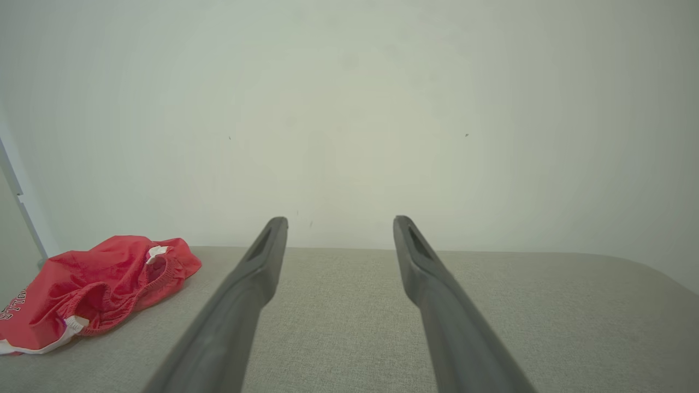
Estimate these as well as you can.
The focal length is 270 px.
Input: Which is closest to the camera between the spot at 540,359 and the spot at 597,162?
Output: The spot at 540,359
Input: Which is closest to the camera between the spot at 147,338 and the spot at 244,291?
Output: The spot at 244,291
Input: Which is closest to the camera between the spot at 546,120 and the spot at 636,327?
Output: The spot at 636,327
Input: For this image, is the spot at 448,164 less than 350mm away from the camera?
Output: Nope
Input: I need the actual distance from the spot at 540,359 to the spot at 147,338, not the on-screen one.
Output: About 458mm
